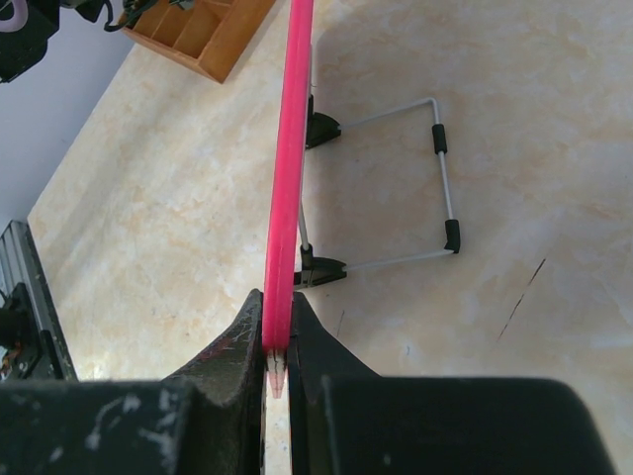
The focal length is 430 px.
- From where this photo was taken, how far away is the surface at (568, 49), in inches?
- About 13.6 inches from the camera.
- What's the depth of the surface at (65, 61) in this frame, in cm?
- I'd estimate 78.8 centimeters.
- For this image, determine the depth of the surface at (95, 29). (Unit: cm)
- Looks like 78.8 centimeters.
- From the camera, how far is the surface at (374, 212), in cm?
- About 39.9 centimeters.
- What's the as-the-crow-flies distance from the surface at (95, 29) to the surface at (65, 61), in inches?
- Roughly 3.3 inches in a straight line.
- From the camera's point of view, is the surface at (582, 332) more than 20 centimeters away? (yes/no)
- yes
